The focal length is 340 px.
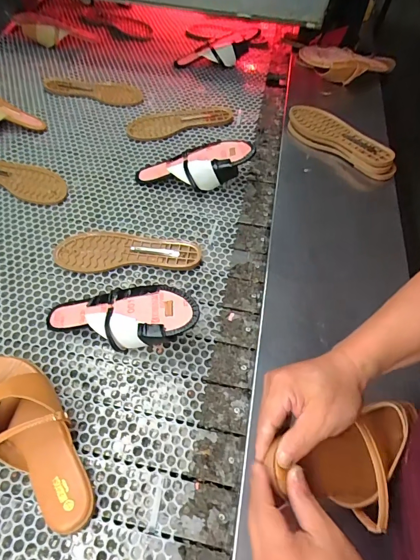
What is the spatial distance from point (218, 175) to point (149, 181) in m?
0.148

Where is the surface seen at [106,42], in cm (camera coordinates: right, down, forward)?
(-32.7, -74.0, 111.1)

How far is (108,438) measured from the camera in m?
0.442

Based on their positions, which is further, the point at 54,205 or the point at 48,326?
the point at 54,205

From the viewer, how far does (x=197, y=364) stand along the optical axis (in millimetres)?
511

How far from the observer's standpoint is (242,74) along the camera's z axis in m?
1.041

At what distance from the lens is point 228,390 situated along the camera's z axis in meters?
0.494

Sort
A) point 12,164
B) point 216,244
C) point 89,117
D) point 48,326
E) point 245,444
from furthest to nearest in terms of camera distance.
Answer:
point 89,117, point 12,164, point 216,244, point 48,326, point 245,444

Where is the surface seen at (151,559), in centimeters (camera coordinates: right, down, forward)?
(-6.8, 32.5, 37.0)

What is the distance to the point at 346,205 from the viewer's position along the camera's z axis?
2.358 ft

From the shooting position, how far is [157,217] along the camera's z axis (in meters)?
0.687

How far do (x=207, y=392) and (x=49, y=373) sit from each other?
23.8 centimetres

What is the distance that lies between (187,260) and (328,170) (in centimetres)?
38.4

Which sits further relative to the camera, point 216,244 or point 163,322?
point 216,244

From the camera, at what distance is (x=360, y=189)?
0.744m

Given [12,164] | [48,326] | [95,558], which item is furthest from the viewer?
[12,164]

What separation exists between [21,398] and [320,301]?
472 mm

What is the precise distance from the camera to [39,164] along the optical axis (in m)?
0.768

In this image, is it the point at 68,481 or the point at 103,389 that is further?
the point at 103,389

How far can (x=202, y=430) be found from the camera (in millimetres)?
457

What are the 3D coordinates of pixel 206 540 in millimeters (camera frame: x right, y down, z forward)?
(-4, 311, 387)

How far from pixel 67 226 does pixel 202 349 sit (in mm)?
362
